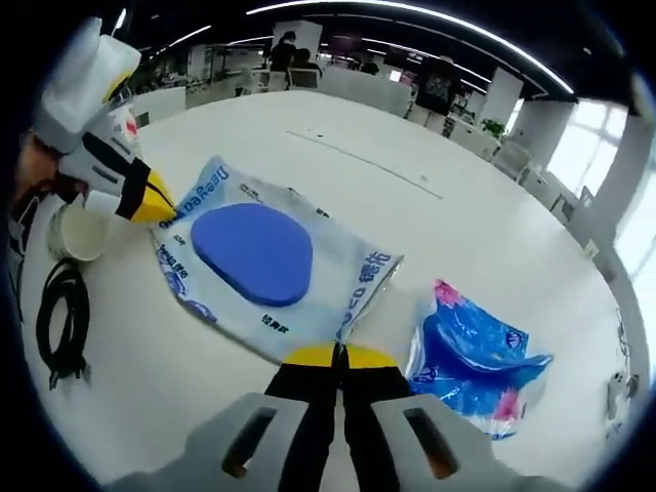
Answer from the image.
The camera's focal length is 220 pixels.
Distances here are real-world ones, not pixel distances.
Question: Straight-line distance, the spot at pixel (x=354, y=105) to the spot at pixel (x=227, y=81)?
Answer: approx. 483.9 centimeters

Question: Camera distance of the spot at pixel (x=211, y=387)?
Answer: approx. 8.7 centimeters

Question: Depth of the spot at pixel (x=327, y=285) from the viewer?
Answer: approx. 14.6 centimeters

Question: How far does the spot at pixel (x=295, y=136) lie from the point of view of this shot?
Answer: approx. 33.6 centimeters

